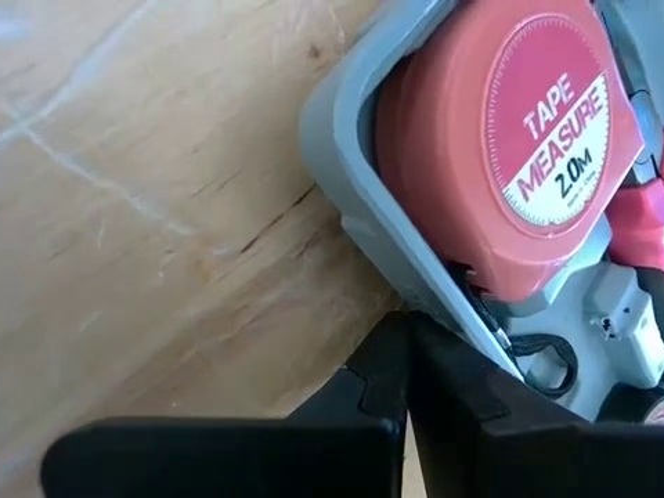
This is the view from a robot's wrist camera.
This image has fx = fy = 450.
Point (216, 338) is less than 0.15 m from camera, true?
yes

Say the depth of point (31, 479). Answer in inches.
2.8 in

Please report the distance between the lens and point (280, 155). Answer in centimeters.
8.8 cm

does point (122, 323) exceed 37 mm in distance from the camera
yes

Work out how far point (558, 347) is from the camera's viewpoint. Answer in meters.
0.127 m

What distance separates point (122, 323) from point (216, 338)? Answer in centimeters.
1.7 cm

